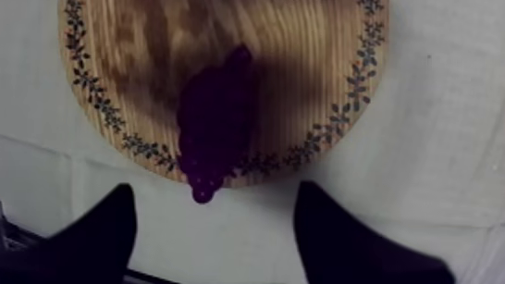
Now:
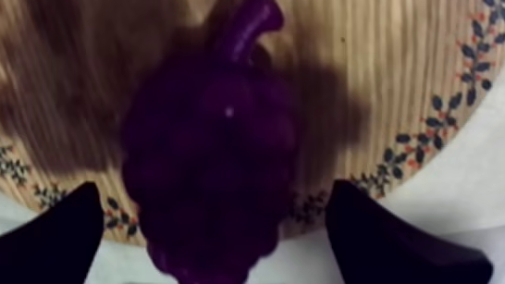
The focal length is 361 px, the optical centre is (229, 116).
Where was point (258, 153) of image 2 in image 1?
[232, 102]
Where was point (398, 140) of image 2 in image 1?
[314, 127]
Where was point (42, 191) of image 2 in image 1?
[127, 137]
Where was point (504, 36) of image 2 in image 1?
[373, 72]
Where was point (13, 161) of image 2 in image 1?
[116, 117]
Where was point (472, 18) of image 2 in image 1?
[351, 63]
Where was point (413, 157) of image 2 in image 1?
[324, 139]
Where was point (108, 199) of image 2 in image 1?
[163, 145]
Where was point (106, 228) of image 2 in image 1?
[157, 164]
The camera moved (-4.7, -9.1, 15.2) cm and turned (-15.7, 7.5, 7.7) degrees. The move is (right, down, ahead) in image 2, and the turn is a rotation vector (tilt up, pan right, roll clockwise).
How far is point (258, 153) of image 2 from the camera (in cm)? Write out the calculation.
Match in image 1: (232, 102)
Lens distortion: small
Corrected for the turn = (232, 102) rotated by (15.7, -7.5, -7.7) degrees = (174, 2)
Disparity in y = 2 − 153 = -151 px
Pixels from centre = 2 − 116 = -114 px
Depth = (focal length × move down − pixels from centre × move ahead) / disparity = (361 × (-9.1) − (-114) × 15.2) / (-151) = (-3285.1 − (-1732.8)) / (-151) = -1552.3 / (-151) = 10.3 cm
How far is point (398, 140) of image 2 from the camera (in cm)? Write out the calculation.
Match in image 1: (314, 127)
Lens distortion: too large to triangulate
Estimated depth ≈ 14.8 cm
